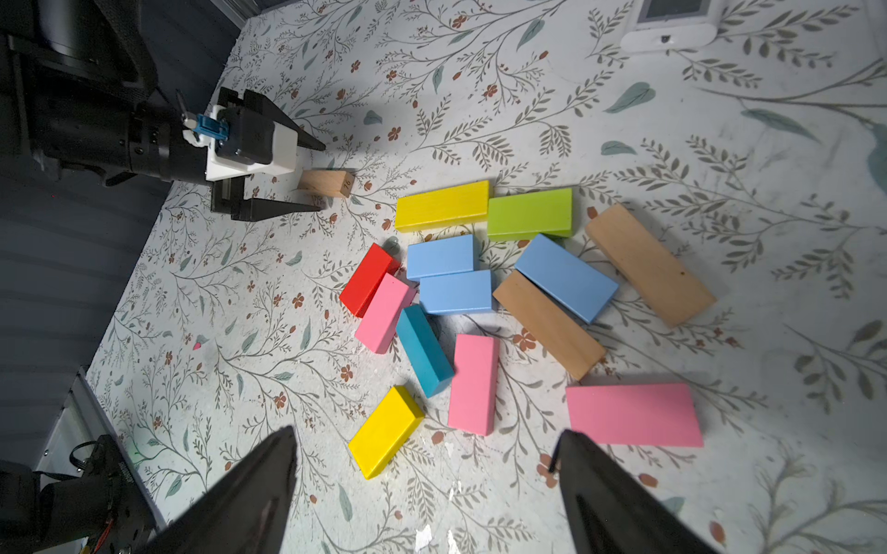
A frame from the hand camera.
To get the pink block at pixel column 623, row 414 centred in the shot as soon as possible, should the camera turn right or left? right
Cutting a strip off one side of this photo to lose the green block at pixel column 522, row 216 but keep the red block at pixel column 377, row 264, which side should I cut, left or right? right
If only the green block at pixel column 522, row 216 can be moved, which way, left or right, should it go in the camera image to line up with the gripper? left
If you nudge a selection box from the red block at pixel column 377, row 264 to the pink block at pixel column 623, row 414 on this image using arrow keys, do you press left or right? right
